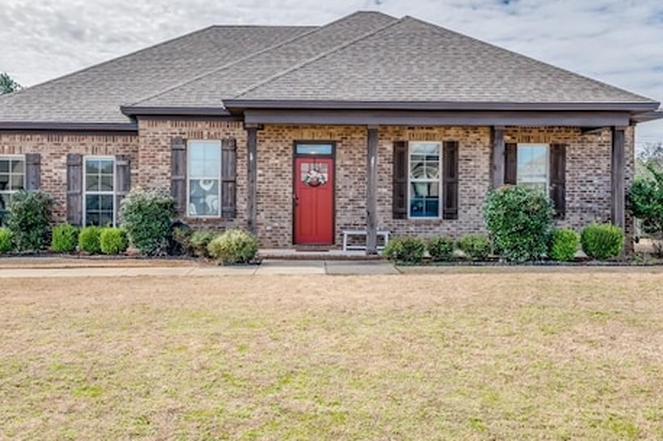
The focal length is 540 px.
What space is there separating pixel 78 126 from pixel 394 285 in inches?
349

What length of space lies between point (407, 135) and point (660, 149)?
122 feet

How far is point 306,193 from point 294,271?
342 cm

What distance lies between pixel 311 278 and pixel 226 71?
7434 millimetres

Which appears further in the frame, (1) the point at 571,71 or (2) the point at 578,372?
(1) the point at 571,71

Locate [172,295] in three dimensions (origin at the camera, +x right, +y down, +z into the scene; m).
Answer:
(-2.16, 1.02, 7.26)

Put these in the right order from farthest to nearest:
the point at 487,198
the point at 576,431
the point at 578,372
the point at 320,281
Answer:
the point at 487,198
the point at 320,281
the point at 578,372
the point at 576,431

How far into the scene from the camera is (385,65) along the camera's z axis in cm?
1305

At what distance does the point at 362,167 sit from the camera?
1271 centimetres

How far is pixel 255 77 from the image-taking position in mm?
13626

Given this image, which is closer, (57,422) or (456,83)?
(57,422)

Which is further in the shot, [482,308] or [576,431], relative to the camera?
[482,308]

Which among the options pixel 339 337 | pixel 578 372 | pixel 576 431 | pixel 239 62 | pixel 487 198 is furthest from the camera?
pixel 239 62

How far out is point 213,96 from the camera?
1259 centimetres

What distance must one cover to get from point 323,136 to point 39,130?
22.4 ft

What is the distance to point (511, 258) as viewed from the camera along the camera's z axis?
35.9 feet

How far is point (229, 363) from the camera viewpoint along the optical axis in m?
4.50

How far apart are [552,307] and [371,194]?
5534mm

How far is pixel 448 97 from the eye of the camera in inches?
453

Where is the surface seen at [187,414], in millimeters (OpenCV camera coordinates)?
(-944, 1266, 3519)

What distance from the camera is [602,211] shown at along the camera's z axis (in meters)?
13.0

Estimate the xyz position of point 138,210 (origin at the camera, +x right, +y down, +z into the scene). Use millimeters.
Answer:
(-4143, -218, 11369)

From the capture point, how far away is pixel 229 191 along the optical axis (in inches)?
495
